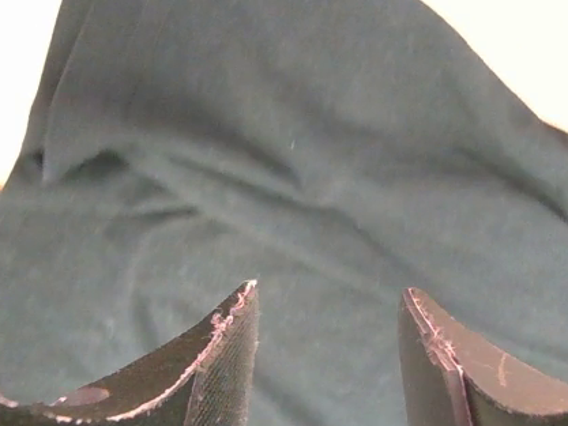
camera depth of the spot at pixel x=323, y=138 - 22.5 cm
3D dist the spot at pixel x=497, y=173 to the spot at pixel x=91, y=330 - 20.4 cm
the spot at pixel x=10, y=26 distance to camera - 18.7 cm
